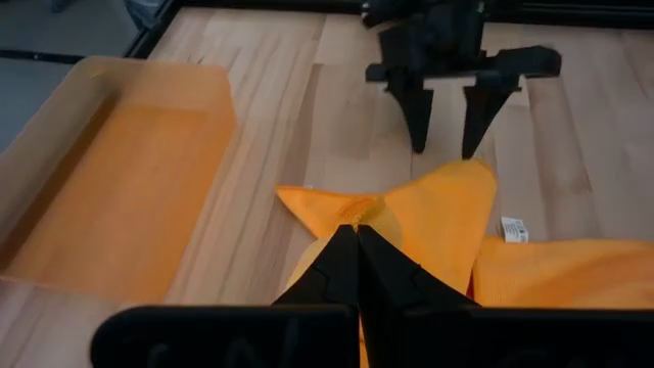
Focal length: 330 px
Operator: How far is the spot at (263,85) beyond the spot at (108,292) as seen from the camera? I need it in cm. Roughly is fine. Just the number.
Robot: 13
Operator: How far is the spot at (326,127) beyond the spot at (269,301) as seen from the camera? I need it in cm. Roughly is fine. Just the number.
Robot: 10
Operator: Which is closest to the camera between the spot at (616,137) and the spot at (21,311)?
Robot: spot at (21,311)
Operator: How far do you reckon the spot at (269,301) is from the spot at (616,137)? I need it in cm. Roughly is fine. Just the number.
Robot: 42
Operator: How far does the spot at (517,197) lie from the point of view of this shot? I need it in cm. Roughly is fine. Just the number.
Robot: 34
